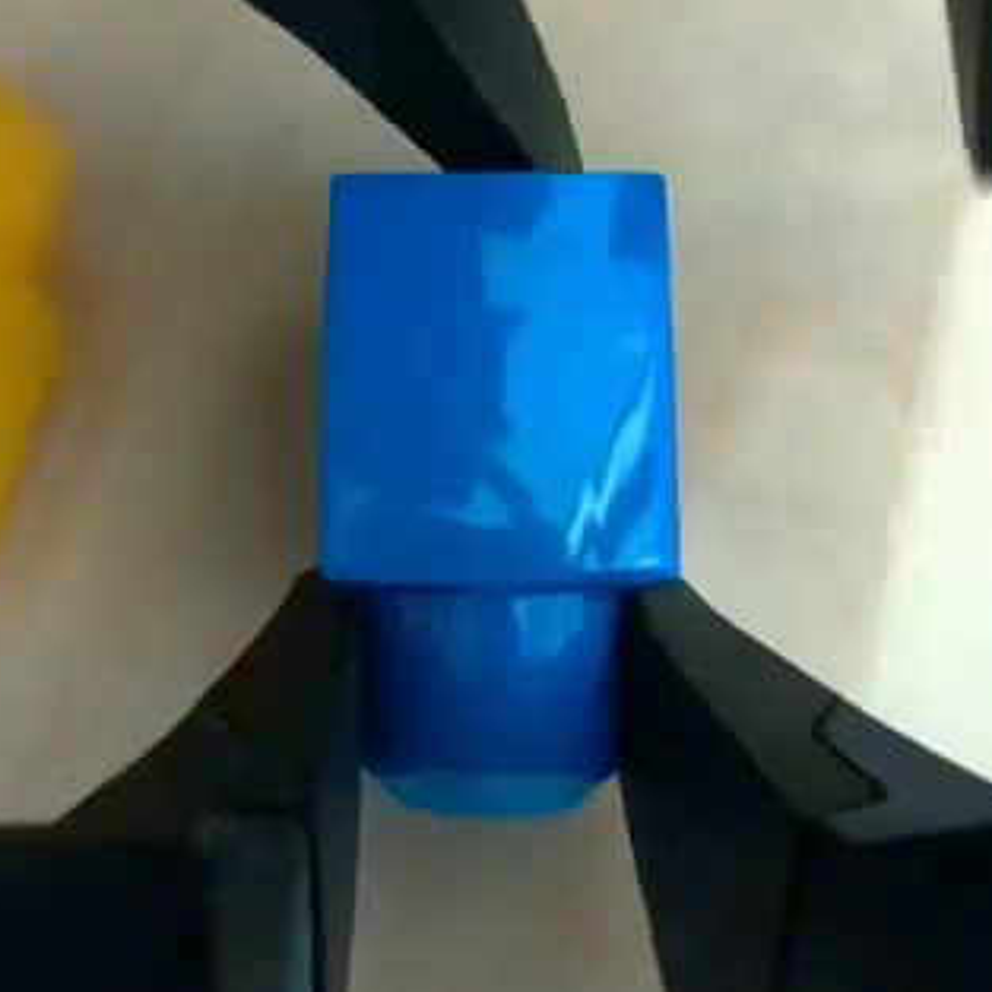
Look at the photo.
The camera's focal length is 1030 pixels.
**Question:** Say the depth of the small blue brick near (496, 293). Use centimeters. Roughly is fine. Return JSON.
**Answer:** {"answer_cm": 8}

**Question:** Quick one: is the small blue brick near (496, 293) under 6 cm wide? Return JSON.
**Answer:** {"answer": true}

